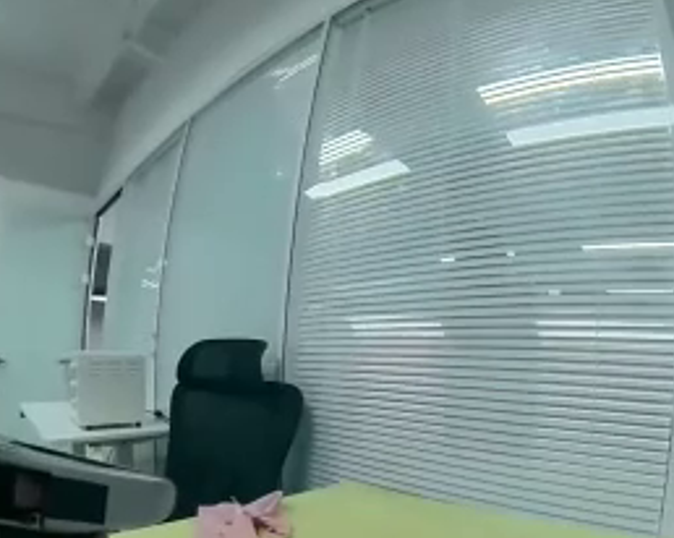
Give the depth of the spot at [534, 288] relative to the camera. (Unit: centimetres) Answer in JSON. Answer: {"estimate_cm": 72.2}
How far is the spot at [633, 330] from where the picture was taken (centimetres)? Answer in JSON. Answer: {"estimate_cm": 56.3}
How much further away from here is the spot at [322, 262] than the spot at [560, 353] (centimetres)? Answer in JSON. Answer: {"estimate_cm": 53.7}
Which is farther away in this picture, the spot at [105, 437] or the spot at [301, 474]? Answer in JSON. Answer: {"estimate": "spot at [105, 437]"}
